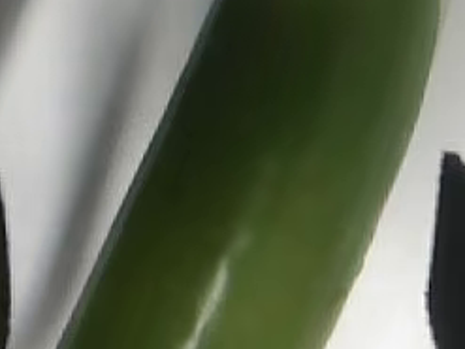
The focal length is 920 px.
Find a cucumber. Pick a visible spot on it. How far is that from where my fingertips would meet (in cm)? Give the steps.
Where the fingertips would meet: at (221, 236), depth ≈ 12.1 cm
Cucumber: at (215, 293), depth ≈ 16.2 cm
Forward = object depth - fingertip depth = 16.2 - 12.1 = 4.1 cm
Right of the fingertips ≈ -0.1 cm
Down from the fingertips ≈ 1.8 cm
Straight-line distance = √(forward² + right² + down²) = √(4.1² + (-0.1)² + 1.8²) = 4.5 cm
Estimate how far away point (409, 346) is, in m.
0.20
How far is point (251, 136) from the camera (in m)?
0.16
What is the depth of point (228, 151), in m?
0.16
